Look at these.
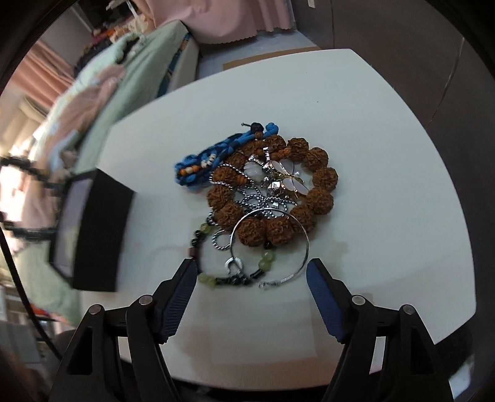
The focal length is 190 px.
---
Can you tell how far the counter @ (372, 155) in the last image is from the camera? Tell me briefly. The camera is 12.9cm from the counter @ (372, 155) in the last image.
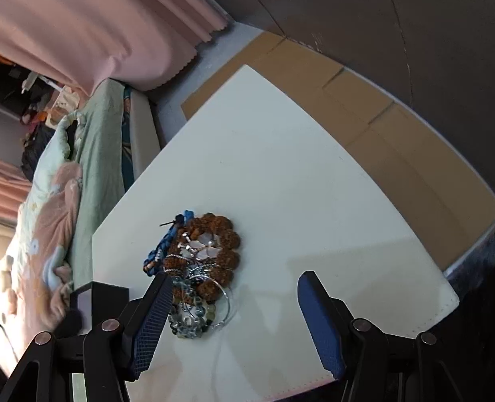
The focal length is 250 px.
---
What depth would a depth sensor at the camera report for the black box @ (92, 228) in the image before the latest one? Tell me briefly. Depth: 13.7cm.
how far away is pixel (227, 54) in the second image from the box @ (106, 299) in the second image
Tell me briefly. I get 140.9cm.
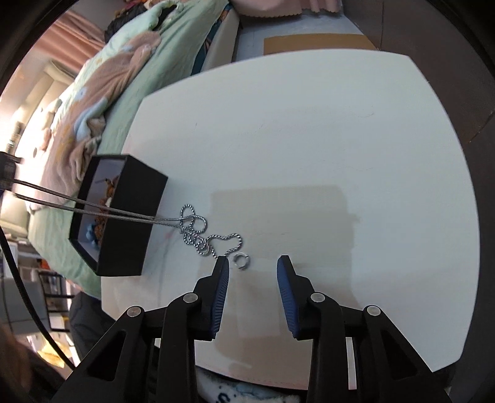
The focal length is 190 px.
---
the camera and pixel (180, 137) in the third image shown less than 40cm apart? Yes.
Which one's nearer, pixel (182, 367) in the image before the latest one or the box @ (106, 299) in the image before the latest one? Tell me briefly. The nearer one is pixel (182, 367) in the image before the latest one.
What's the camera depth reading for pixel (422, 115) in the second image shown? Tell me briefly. It's 52.7cm away.
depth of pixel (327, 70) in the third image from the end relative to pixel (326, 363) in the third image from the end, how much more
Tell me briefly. by 7.8cm
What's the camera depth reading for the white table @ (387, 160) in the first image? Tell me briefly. 12.3cm from the camera.
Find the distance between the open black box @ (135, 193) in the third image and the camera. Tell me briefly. It's 15.2cm away.
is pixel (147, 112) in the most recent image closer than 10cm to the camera No.
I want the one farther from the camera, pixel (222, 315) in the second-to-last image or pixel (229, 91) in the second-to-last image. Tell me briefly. Looks like pixel (229, 91) in the second-to-last image.
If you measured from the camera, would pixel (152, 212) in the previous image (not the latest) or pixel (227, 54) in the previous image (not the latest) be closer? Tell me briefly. Pixel (152, 212) in the previous image (not the latest) is closer to the camera.
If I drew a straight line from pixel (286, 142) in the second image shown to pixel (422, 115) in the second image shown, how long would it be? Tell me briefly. About 57.5cm.
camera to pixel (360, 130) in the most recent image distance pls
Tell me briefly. Roughly 13.1cm from the viewpoint.
